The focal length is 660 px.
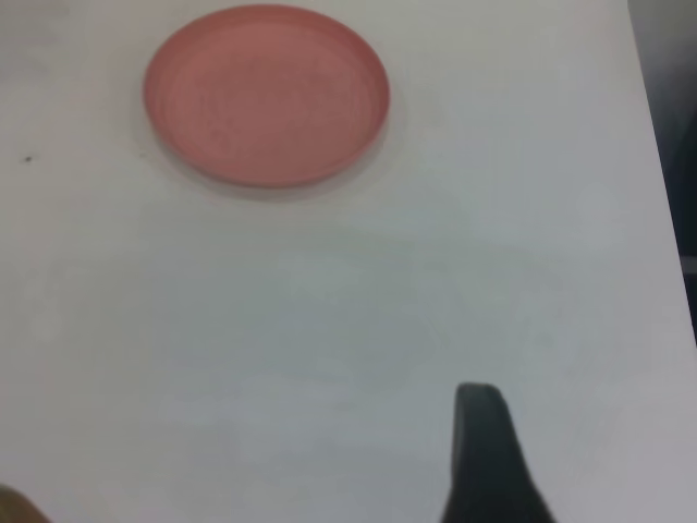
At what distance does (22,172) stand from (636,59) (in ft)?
1.83

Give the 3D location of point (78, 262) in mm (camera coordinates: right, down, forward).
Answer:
(-193, -4, 488)

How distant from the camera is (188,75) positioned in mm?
583

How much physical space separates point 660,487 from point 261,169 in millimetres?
365

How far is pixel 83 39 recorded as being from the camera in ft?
1.98

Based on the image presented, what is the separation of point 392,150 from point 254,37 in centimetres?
17.5

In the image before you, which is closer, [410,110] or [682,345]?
[682,345]

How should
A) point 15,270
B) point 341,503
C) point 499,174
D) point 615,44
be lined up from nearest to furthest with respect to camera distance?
point 341,503 → point 15,270 → point 499,174 → point 615,44

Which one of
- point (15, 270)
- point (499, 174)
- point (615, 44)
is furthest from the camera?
point (615, 44)

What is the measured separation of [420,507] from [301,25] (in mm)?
435

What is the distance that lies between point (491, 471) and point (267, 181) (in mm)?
452

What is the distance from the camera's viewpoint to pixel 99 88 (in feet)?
1.88

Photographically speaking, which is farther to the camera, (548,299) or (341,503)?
(548,299)

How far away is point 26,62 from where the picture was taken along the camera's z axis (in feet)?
1.92

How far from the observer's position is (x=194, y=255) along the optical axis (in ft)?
1.63

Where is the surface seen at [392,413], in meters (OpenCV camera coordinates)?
(0.034, 0.098, 0.445)

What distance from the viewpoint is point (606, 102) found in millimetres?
607

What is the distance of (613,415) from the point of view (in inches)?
17.90

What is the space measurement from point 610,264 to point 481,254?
0.10 meters

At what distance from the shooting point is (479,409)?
11.1 centimetres

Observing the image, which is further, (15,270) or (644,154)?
(644,154)

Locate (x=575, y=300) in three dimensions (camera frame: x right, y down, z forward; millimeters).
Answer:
(174, 25, 499)

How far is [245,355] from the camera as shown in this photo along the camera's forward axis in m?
0.46
